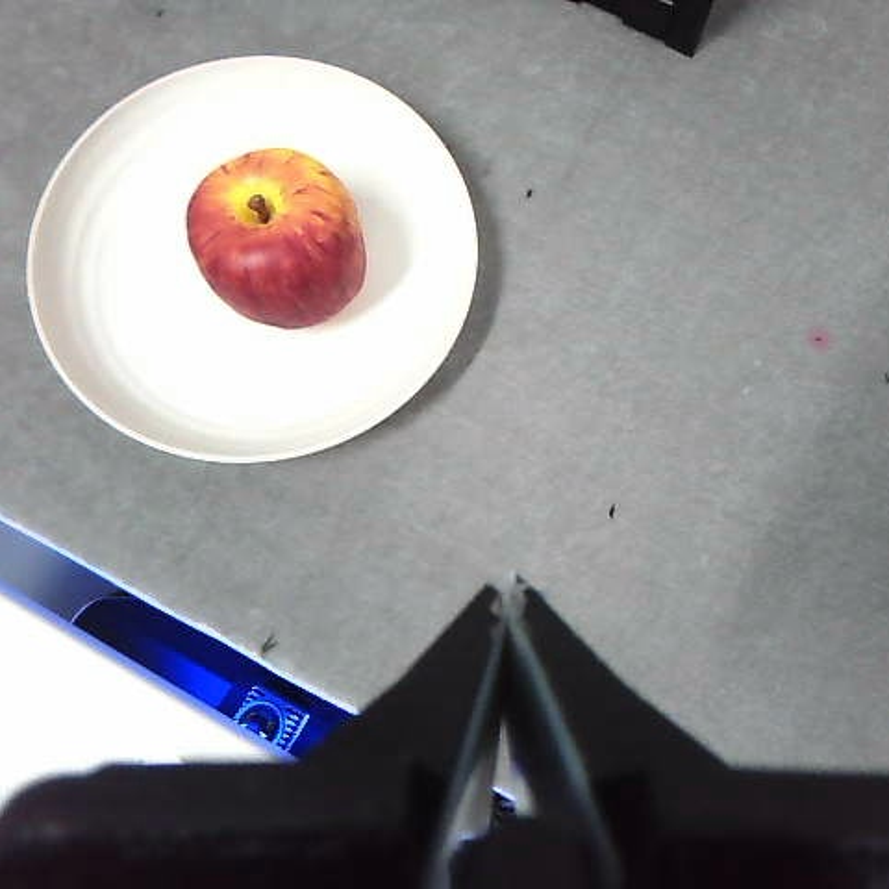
Would a positive result for the width of the plate seen at (x=199, y=380) minus the width of the apple indicate a calculation mistake?
Answer:
no
The plate seen at (x=199, y=380) is smaller than the apple in real life: false or true?
Answer:
false
Does hugging the right side of the frame give more or less clearance from the apple than hugging the left side?
Answer:
more
